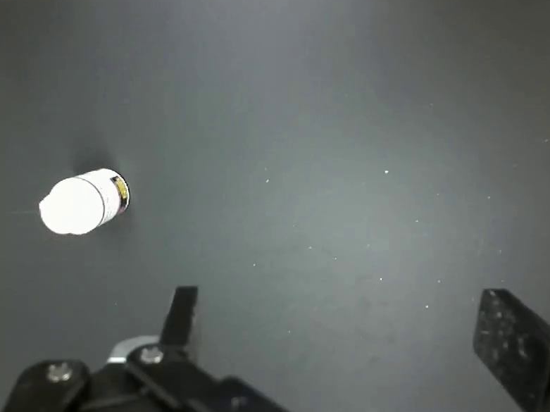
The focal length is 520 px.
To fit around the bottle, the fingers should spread 56 mm.
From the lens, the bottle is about 512 mm away.
